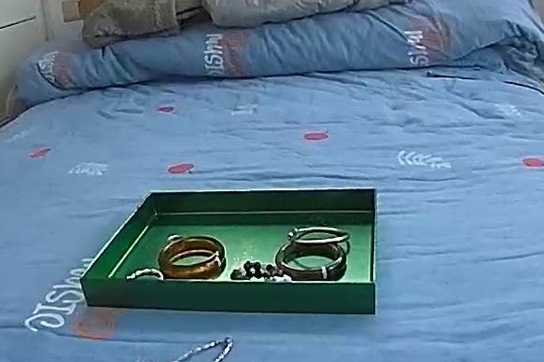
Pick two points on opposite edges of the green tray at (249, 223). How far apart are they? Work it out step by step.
True span ~ 31.1 cm
Edge pixels: (102, 250), (374, 250)
Span in pixels = 374 - 102 = 272 px
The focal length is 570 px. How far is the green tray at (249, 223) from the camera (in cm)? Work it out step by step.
Distance = focal length * true span / span in pixels = 570 * 31.1 / 272 = 65.2 cm
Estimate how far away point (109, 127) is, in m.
1.189
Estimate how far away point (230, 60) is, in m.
1.491
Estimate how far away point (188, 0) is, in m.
1.503
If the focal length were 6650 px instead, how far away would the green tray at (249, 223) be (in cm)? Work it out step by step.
Distance = focal length * true span / span in pixels = 6650 * 31.1 / 272 = 760.3 cm
